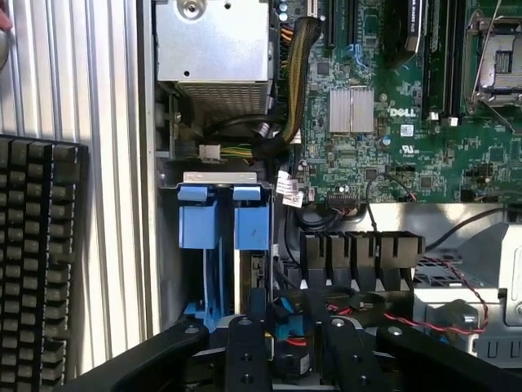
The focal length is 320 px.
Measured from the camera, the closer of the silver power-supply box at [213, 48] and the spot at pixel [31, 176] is the silver power-supply box at [213, 48].
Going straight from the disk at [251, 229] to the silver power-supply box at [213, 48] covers 4 in.
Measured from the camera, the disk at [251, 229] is 8 in away.
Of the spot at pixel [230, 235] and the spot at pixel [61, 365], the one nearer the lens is the spot at pixel [230, 235].
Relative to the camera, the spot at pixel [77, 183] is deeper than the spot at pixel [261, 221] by 5 in.
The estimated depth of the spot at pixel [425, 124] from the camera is 13 in.
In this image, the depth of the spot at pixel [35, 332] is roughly 13 in.
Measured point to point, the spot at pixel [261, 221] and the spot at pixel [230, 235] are 2 in apart.
